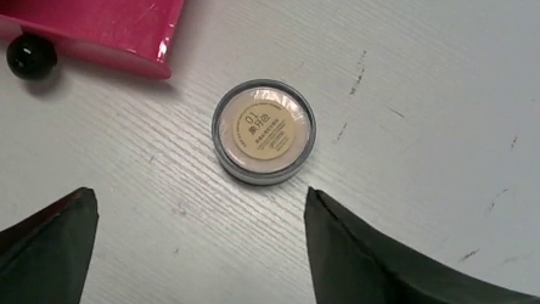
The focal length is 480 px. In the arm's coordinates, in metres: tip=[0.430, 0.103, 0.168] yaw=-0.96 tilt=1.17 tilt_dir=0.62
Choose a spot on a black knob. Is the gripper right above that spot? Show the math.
Black knob: pixel (32, 57)
Where the gripper would land: (217, 242)
Gap right in the image ~ -0.115 m
Gap up in the image ~ 0.108 m
Image right, in the arm's axes = (cos(yaw), sin(yaw)) = (cos(-0.96), sin(-0.96)) = (0.574, -0.819)
Image up, in the arm's axes = (-sin(yaw), cos(yaw)) = (0.819, 0.574)
Move = gap right * image right + gap up * image up = -0.115 * (0.574, -0.819) + 0.108 * (0.819, 0.574) = (0.022, 0.156) m
Target = tip + move = (0.430, 0.103) + (0.022, 0.156) = (0.452, 0.259) m
Length of the move = sqrt(0.022**2 + 0.156**2) = 0.158 m
Lined up (within 0.02 m)? 0.158 >= 0.02, so no
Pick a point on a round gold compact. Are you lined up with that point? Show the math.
Round gold compact: pixel (264, 120)
Where the gripper would land: (217, 242)
Gap right in the image ~ 0.028 m
Gap up in the image ~ 0.070 m
Image right, in the arm's axes = (cos(yaw), sin(yaw)) = (cos(-0.96), sin(-0.96)) = (0.574, -0.819)
Image up, in the arm's axes = (-sin(yaw), cos(yaw)) = (0.819, 0.574)
Move = gap right * image right + gap up * image up = 0.028 * (0.574, -0.819) + 0.070 * (0.819, 0.574) = (0.073, 0.017) m
Target = tip + move = (0.430, 0.103) + (0.073, 0.017) = (0.503, 0.120) m
Length of the move = sqrt(0.073**2 + 0.017**2) = 0.075 m
Lined up (within 0.02 m)? 0.075 >= 0.02, so no
